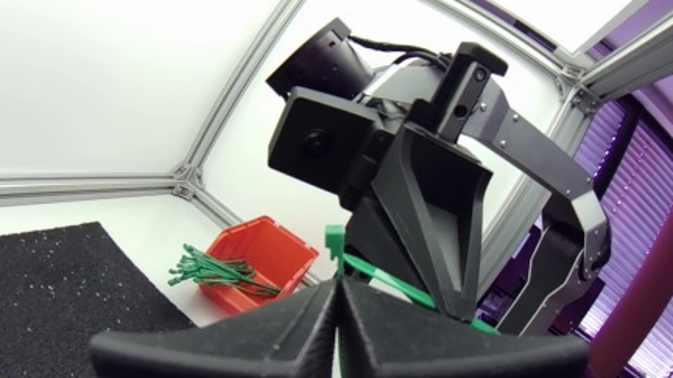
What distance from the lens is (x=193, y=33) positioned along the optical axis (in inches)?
25.36

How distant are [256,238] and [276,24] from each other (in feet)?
1.74

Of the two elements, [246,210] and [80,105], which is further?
[246,210]

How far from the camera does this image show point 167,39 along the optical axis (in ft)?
1.94

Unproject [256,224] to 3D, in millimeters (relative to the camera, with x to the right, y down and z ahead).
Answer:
(-158, 70, 680)

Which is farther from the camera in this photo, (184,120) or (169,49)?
(184,120)

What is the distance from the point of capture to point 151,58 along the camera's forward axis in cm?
58.7

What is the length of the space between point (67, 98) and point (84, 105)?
44mm

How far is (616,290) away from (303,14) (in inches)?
114.49

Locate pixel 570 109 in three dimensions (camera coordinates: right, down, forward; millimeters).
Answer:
(532, -181, 661)

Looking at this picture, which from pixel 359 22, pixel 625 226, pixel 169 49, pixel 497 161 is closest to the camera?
pixel 169 49

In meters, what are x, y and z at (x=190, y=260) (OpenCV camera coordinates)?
(-0.214, 0.105, 0.480)

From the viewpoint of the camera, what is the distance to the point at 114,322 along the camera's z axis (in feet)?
1.21

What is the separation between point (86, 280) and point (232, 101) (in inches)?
23.04

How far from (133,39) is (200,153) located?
397 mm

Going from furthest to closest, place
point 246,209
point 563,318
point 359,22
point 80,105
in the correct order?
point 563,318 → point 246,209 → point 359,22 → point 80,105

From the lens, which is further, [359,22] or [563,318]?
[563,318]

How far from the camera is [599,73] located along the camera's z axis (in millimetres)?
533

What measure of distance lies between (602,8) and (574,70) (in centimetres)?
23.2

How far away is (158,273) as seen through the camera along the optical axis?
1.766 feet

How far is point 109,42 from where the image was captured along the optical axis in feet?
1.55

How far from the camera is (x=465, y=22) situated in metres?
0.74

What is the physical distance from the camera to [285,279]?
73.1 centimetres
